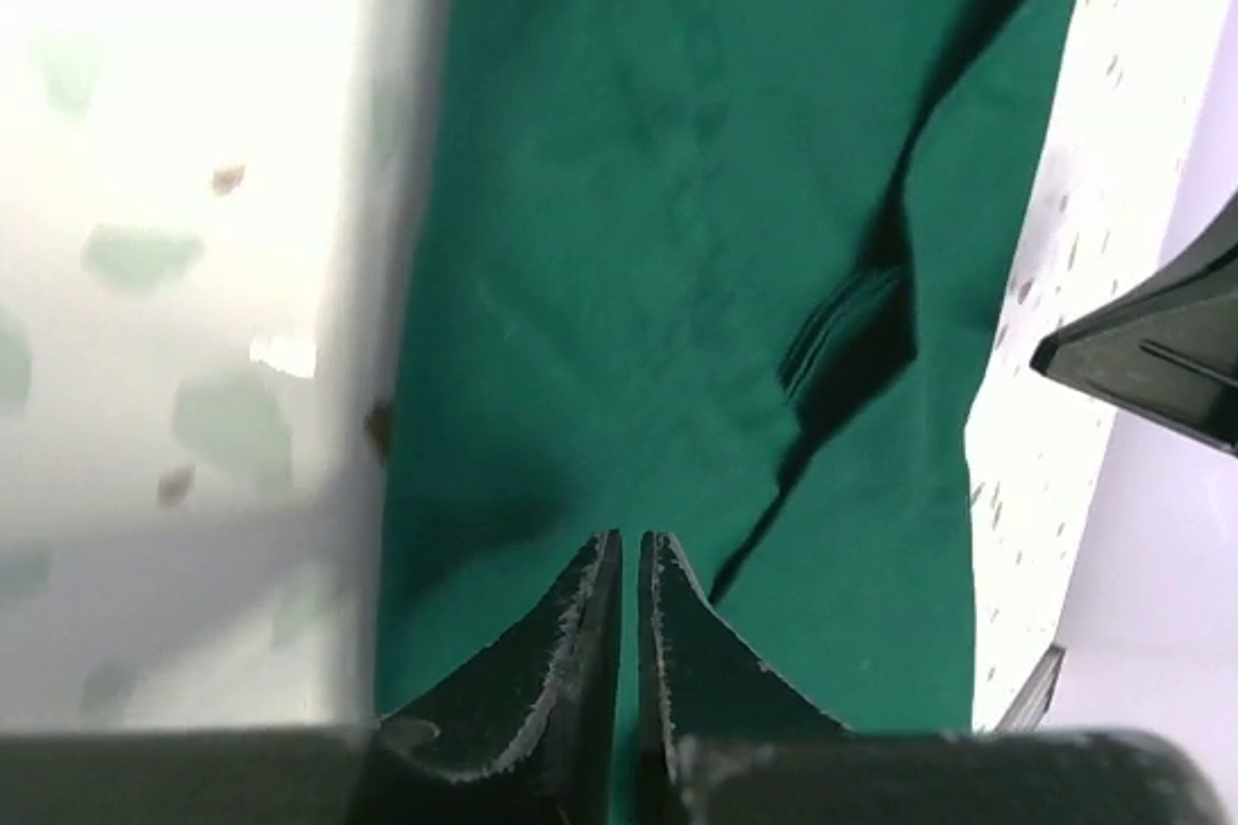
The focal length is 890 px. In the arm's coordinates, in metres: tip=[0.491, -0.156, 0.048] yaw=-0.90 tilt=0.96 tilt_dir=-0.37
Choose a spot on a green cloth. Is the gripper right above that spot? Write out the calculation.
Green cloth: pixel (750, 69)
Spot straight below the gripper: (537, 495)
Gap right in the picture ≈ 0.072 m
Gap up in the picture ≈ 0.069 m
Picture right, in the arm's axes = (cos(yaw), sin(yaw)) = (cos(-0.90), sin(-0.90)) = (0.622, -0.783)
Picture up, in the arm's axes = (-sin(yaw), cos(yaw)) = (0.783, 0.622)
Move = gap right × picture right + gap up × picture up = 0.072 × (0.622, -0.783) + 0.069 × (0.783, 0.622) = (0.099, -0.013) m
New position = tip + move = (0.491, -0.156) + (0.099, -0.013) = (0.590, -0.169) m
Distance to move = √(0.099² + (-0.013)²) = 0.100 m
Lined up (within 0.02 m)? 0.100 ≥ 0.02, so no
